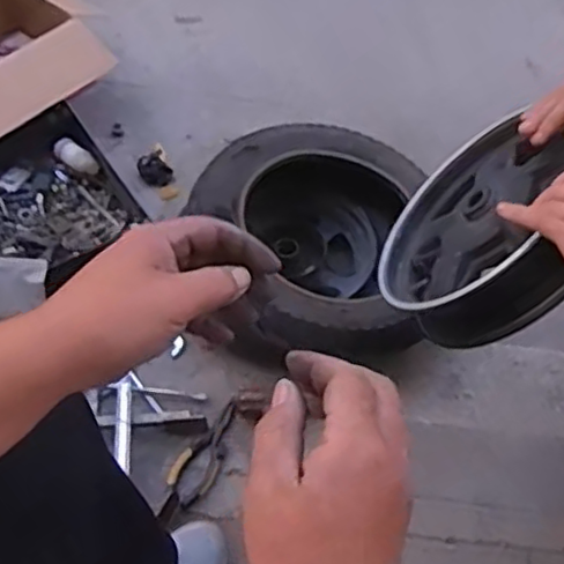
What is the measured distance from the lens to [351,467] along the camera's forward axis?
303 mm

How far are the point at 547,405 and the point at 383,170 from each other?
43.8 centimetres

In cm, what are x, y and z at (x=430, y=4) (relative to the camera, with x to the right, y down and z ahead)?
(33.6, -59.9, 170.2)

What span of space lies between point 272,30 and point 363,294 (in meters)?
0.79

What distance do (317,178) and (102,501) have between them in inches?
26.95

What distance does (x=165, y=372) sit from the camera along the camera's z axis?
1088mm

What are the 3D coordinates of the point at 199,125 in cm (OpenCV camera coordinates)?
(-13.9, -26.9, 140.3)

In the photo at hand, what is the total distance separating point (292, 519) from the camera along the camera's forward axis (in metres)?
0.30

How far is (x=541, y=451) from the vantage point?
0.94 meters

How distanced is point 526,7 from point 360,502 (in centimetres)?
157.4

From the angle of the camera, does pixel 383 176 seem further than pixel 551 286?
Yes

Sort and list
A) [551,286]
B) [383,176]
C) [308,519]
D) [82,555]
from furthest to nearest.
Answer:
1. [383,176]
2. [551,286]
3. [82,555]
4. [308,519]

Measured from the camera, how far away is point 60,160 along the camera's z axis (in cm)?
131.3

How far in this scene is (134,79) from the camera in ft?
4.95

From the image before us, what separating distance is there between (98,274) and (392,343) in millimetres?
662

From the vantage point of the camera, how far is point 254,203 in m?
1.12

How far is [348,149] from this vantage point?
1.16 meters

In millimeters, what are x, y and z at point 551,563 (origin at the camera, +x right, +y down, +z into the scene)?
(343, 356, 851)

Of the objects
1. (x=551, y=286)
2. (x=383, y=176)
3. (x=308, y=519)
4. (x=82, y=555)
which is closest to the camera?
(x=308, y=519)

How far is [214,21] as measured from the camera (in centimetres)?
161.3

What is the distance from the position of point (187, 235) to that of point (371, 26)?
1.35 meters
